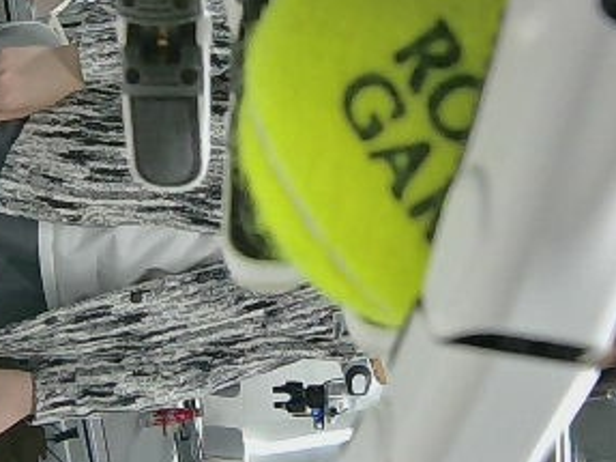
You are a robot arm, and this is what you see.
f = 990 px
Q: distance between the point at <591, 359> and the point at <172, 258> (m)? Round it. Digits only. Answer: 1.3
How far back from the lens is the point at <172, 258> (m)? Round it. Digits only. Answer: 1.3
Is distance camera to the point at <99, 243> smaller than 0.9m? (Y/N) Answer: N
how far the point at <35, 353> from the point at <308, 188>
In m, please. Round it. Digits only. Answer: 1.3
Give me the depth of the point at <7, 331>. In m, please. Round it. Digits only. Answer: 1.3
